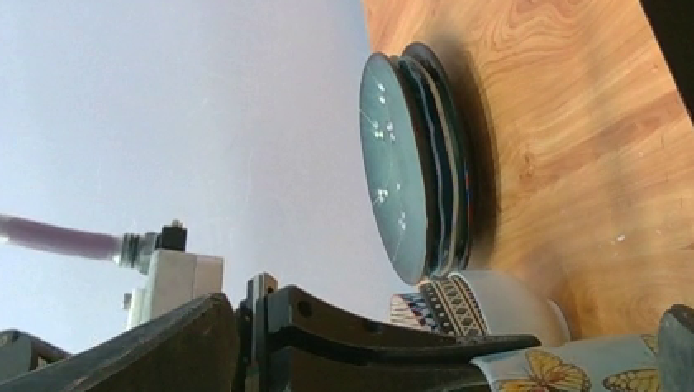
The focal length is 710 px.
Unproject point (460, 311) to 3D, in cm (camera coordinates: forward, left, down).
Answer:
(43.4, -7.2, 7.2)

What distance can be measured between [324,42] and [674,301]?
71.3 centimetres

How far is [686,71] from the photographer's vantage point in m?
0.19

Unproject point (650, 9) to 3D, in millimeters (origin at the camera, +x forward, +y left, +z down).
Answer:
(203, -91, -56)

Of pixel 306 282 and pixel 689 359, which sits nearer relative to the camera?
pixel 689 359

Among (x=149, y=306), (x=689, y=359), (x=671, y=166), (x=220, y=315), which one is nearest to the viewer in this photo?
(x=689, y=359)

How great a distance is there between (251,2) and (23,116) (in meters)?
0.30

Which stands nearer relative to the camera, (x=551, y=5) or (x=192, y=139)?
(x=551, y=5)

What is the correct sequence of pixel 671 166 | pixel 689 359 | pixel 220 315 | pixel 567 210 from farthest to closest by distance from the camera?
pixel 567 210 > pixel 671 166 > pixel 220 315 > pixel 689 359

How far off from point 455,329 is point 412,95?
22.6cm

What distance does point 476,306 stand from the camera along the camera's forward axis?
0.43 meters

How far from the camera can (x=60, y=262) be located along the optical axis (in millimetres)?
890

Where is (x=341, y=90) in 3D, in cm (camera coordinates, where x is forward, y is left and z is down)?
(96.1, 0.2, -13.9)

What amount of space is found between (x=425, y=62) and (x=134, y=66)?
46.8cm

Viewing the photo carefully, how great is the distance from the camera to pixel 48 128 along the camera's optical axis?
35.92 inches

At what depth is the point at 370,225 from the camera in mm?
936

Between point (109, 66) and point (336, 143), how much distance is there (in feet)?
0.94

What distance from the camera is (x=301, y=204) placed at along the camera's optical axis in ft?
3.05

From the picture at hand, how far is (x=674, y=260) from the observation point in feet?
1.07

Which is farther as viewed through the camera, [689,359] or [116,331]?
[116,331]

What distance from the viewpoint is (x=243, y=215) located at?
3.022 feet

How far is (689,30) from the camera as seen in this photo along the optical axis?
0.655 ft

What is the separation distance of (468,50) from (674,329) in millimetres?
475
